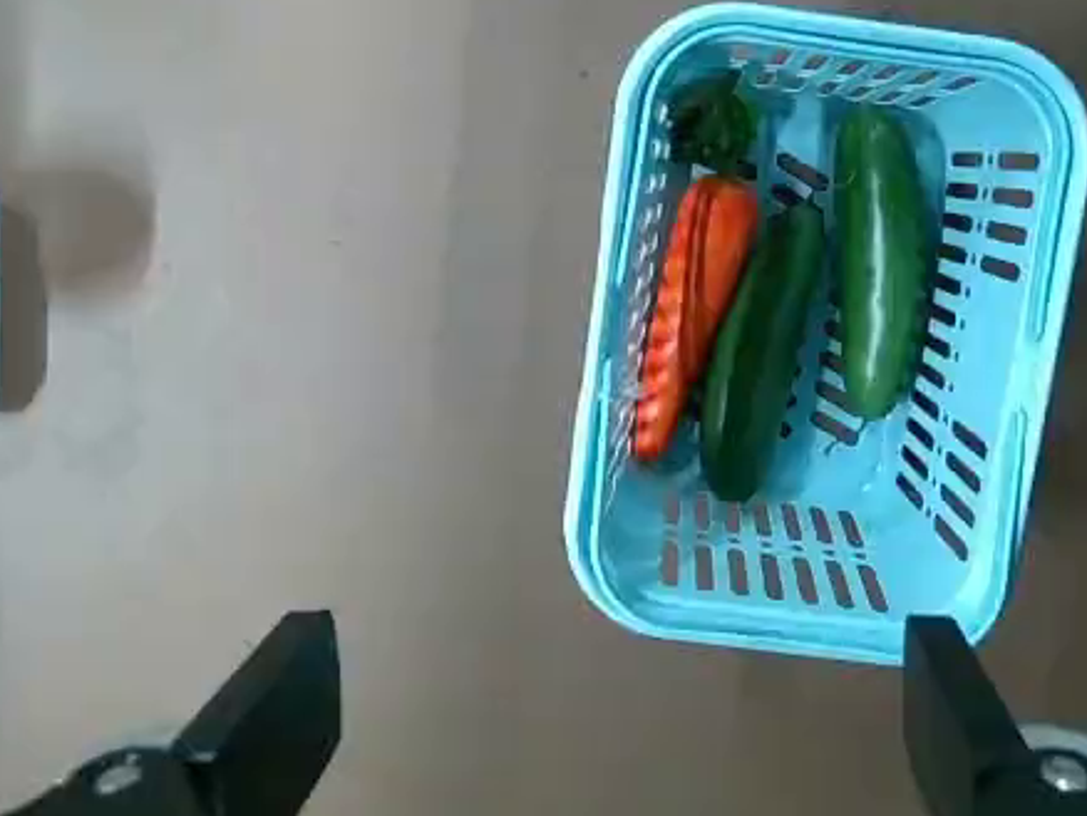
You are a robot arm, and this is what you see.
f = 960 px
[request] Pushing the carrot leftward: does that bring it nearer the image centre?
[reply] Yes.
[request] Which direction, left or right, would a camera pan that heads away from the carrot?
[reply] Left.
